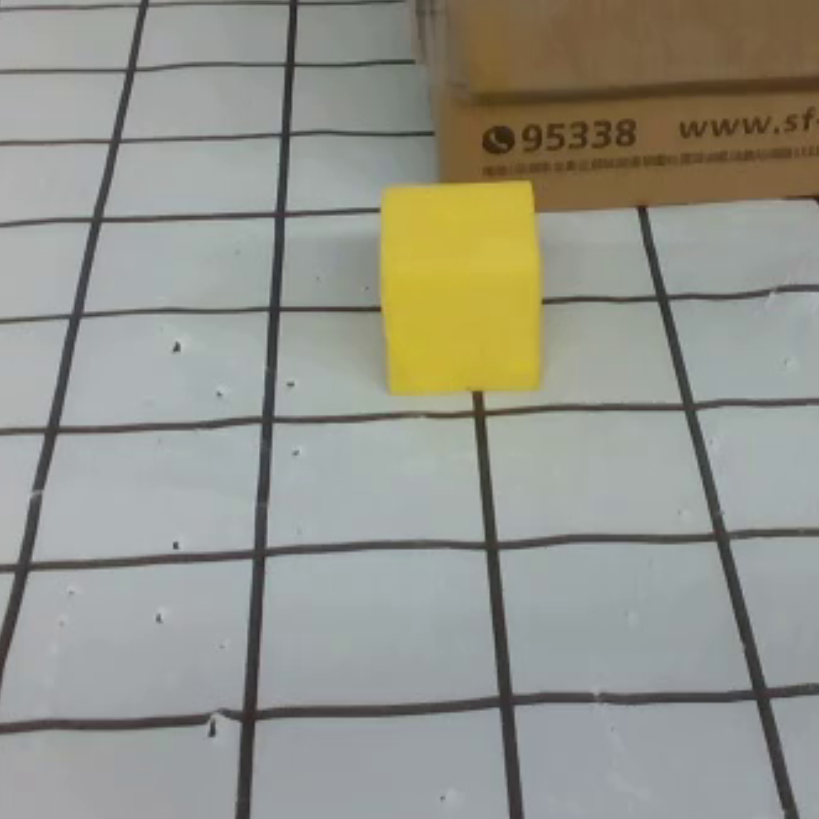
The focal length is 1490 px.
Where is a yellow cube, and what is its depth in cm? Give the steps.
Pixel: (463, 283)
Edge pixels: (461, 184), (461, 392)
Apparent size = 392 - 184 = 208 px
Physical size ≈ 5.2 cm
Depth = focal length · physical size / apparent size = 1490 · 5.2 / 208 = 37.2 cm
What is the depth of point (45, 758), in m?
0.294
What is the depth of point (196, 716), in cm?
30.1
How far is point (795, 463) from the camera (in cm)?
35.2
